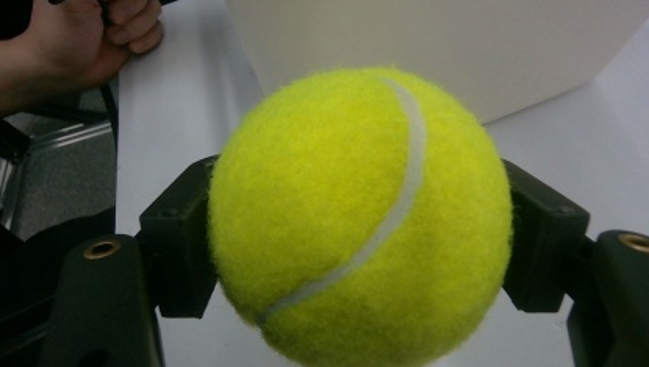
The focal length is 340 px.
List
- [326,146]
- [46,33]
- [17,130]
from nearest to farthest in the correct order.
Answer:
[326,146]
[46,33]
[17,130]

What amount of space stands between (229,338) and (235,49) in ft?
0.837

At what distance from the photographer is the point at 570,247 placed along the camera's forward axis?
0.240 ft

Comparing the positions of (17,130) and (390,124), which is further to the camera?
(17,130)

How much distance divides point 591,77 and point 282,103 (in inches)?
10.52

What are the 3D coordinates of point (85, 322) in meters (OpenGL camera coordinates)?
(-0.038, -0.022, -0.053)

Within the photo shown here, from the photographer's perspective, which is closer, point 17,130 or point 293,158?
point 293,158

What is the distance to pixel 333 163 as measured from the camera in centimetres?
5.9

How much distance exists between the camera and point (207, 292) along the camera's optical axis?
0.082 metres

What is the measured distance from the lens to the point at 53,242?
357 mm

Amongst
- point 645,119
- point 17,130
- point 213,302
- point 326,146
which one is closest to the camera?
point 326,146

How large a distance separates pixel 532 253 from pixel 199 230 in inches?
2.95

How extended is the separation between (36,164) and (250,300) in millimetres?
1473

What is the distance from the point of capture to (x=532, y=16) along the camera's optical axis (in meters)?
0.156

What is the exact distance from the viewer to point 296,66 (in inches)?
5.70

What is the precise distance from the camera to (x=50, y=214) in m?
1.063

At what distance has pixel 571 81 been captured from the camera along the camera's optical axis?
0.233m

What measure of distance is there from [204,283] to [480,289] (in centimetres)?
6.0

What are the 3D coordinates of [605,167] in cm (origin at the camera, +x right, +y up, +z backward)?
(18.6, 1.0, -22.4)

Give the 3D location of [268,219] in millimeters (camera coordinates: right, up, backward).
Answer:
(-10, -6, -60)

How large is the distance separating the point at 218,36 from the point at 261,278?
1.095 ft

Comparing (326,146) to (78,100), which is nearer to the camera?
(326,146)

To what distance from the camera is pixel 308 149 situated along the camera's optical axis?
6.0cm
